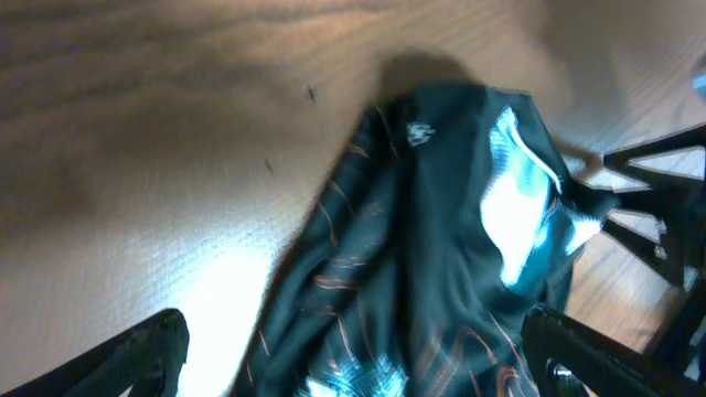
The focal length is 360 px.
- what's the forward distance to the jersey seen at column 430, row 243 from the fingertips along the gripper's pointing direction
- 0.055 m.
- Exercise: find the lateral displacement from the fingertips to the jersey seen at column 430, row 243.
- Right by 0.032 m.
